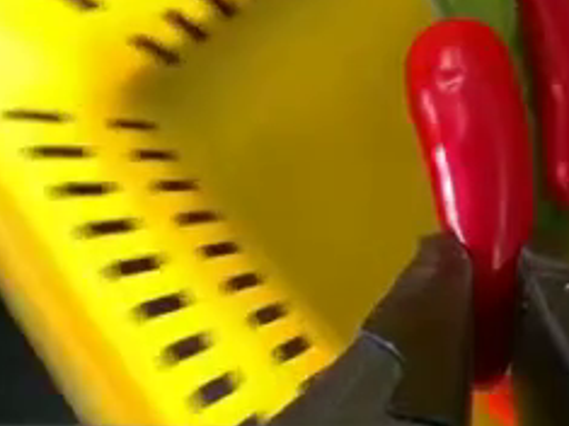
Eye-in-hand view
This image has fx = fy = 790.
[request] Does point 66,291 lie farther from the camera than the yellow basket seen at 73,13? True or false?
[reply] False
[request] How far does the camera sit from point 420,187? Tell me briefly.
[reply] From the lens, point 420,187 is about 0.143 m away.
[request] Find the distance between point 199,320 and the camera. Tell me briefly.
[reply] Looking through the camera, point 199,320 is about 0.121 m away.
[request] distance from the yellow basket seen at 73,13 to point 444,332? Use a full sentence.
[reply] The actual distance between the yellow basket seen at 73,13 and point 444,332 is close to 0.084 m.
